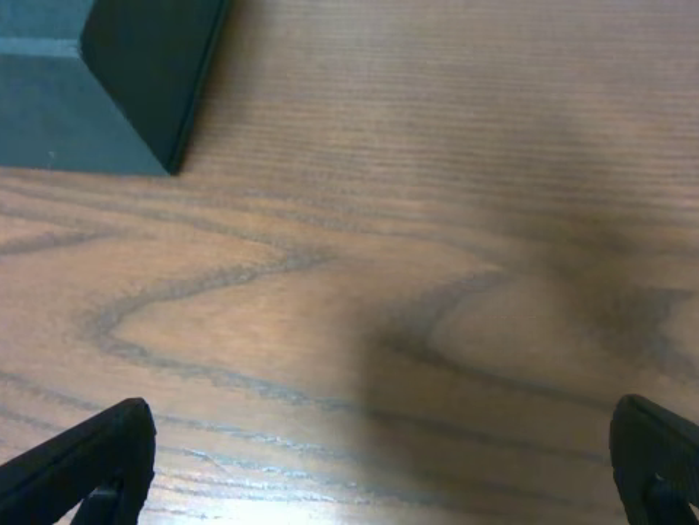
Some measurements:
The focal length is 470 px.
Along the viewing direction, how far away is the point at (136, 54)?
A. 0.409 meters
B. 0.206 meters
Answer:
B.
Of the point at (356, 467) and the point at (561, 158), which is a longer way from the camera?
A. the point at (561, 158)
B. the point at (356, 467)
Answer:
A.
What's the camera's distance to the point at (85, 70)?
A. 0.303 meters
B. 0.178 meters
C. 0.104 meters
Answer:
B.
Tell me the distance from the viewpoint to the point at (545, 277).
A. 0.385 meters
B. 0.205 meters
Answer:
B.
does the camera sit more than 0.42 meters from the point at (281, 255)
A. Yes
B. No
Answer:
B.
